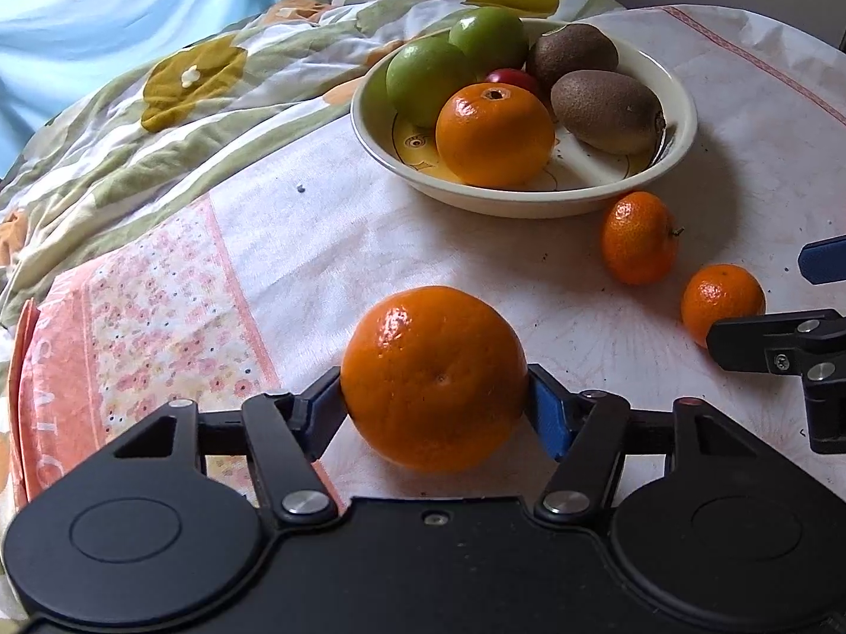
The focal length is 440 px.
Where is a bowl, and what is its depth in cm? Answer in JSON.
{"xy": [573, 173], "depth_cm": 22.4}
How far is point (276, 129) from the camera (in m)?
0.588
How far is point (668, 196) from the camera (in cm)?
21.3
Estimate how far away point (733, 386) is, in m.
0.150
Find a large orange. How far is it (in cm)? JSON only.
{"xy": [435, 376], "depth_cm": 11.8}
